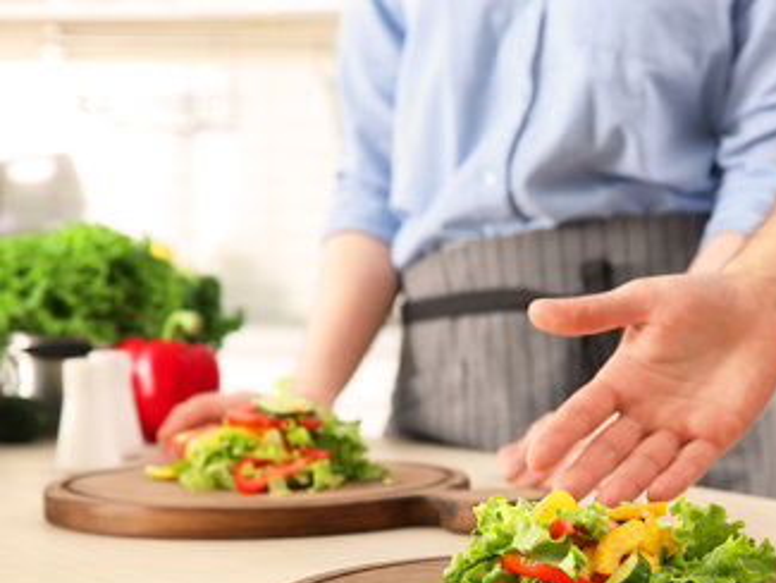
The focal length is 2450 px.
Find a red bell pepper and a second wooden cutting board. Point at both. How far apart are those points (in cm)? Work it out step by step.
Red bell pepper: at (168, 371), depth ≈ 209.9 cm
Second wooden cutting board: at (261, 512), depth ≈ 150.9 cm
Gap in the image plane ≈ 20.0 cm
Depth gap = 209.9 − 150.9 = 59.0 cm
Distance = √(gap in the image plane² + depth gap²) = √(20.0² + 59.0²) = 62.3 cm
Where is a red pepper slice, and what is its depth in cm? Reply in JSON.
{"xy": [547, 574], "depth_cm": 117.8}
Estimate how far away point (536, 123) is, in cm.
198.3
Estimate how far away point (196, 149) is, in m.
4.09
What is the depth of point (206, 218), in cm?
410.1
